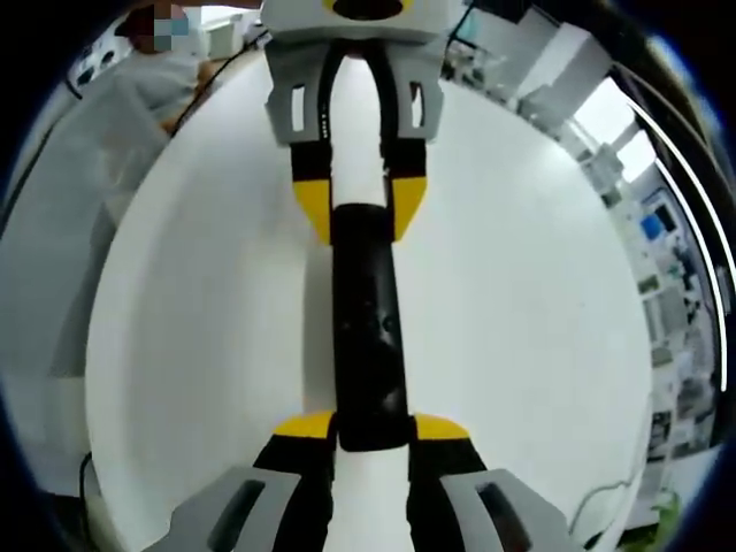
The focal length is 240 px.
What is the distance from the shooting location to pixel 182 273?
0.149 m

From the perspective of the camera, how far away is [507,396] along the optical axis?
0.180m

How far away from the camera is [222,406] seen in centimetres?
12.7

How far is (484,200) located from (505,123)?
43.9 cm

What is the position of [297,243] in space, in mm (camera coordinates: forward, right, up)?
(182, -57, 41)

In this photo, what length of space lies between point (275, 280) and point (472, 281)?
169 millimetres

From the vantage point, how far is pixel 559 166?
473 millimetres

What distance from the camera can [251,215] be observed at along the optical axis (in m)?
0.180

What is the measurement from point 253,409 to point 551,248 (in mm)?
395

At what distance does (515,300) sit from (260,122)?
0.366 metres

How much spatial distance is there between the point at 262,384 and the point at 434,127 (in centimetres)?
18.4

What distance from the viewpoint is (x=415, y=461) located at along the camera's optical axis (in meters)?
0.066

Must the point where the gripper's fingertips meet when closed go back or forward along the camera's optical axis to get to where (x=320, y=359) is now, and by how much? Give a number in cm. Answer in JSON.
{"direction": "forward", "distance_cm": 2.9}

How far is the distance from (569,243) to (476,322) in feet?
0.973

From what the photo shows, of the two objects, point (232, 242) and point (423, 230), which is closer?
point (232, 242)

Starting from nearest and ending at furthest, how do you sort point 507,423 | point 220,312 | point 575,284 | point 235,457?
1. point 235,457
2. point 220,312
3. point 507,423
4. point 575,284

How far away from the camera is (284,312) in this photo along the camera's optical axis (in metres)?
0.161

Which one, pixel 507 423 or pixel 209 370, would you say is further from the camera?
pixel 507 423

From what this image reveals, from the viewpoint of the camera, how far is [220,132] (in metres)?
0.209

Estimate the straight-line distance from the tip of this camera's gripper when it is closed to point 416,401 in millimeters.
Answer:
46

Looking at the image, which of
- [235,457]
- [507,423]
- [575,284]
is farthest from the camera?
[575,284]

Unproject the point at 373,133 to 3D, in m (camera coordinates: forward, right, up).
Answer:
(0.261, 0.004, 0.205)

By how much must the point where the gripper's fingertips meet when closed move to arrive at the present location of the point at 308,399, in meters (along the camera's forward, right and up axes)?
(0.017, -0.051, -0.013)

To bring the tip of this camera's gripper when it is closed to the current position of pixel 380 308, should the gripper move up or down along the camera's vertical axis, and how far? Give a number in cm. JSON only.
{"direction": "up", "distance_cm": 4.9}

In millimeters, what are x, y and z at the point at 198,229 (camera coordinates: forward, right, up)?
(164, -146, 56)

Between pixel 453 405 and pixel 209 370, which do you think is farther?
pixel 453 405

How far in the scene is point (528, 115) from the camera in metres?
1.254
